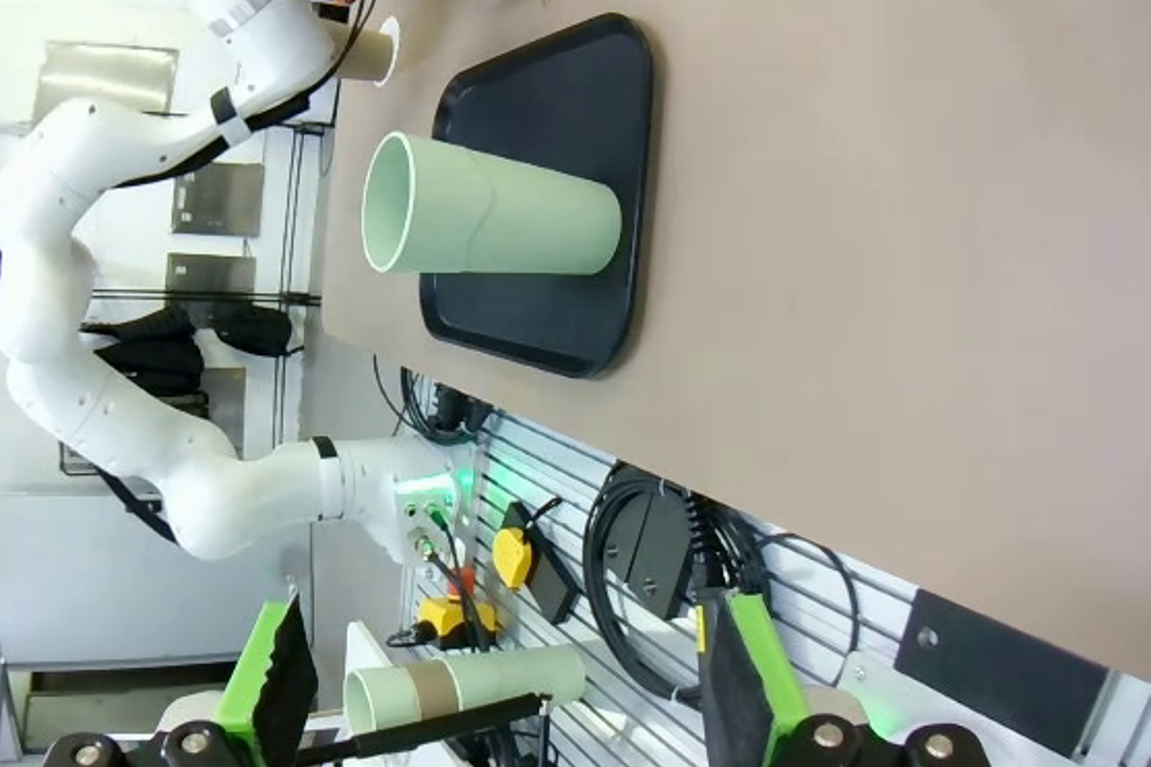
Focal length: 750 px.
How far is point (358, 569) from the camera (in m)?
3.729
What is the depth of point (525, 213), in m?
0.455
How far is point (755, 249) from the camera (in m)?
0.393
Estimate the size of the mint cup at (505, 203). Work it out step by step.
Physical size: about 17.2 cm
Opposite edges: (364, 202), (618, 205)
Size in pixels = sqrt((618 - 364)^2 + (205 - 202)^2) = 254 px
